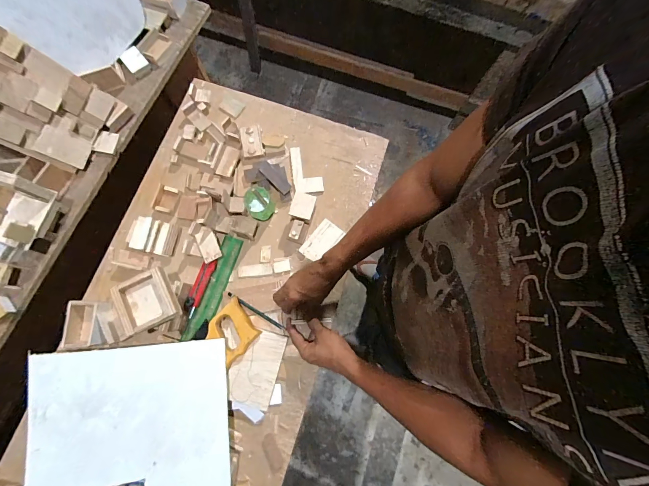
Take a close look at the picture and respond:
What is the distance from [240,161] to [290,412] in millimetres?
572

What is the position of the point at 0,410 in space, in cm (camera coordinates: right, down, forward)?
(-78.0, 40.2, 71.0)

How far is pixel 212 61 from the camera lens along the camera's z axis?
5.401 ft

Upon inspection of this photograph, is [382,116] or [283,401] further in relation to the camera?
[382,116]

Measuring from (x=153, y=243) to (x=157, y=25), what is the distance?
592mm

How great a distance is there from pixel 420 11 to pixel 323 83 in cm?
68.6

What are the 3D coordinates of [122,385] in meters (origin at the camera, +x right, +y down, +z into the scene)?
(-0.375, 0.265, 0.549)

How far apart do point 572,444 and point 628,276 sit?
119 millimetres

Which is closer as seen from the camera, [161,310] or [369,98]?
[161,310]

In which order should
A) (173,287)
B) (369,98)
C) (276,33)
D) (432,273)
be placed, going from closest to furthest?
1. (432,273)
2. (173,287)
3. (276,33)
4. (369,98)

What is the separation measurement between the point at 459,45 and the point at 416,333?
4.392 ft

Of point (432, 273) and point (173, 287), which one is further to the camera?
point (173, 287)

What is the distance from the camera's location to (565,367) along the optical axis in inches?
7.82

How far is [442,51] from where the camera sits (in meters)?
1.302

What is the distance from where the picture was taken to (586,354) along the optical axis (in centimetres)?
18.8

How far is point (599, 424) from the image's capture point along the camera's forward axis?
0.181 m

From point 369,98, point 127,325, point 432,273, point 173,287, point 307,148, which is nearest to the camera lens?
point 432,273

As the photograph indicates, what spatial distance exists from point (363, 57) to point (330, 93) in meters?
0.275

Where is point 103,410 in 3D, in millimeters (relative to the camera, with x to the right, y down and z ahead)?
(-395, 300, 529)

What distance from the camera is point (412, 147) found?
1.589m

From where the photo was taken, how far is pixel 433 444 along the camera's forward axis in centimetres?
37.5

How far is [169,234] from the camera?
0.671 m

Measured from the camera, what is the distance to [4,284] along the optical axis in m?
0.591
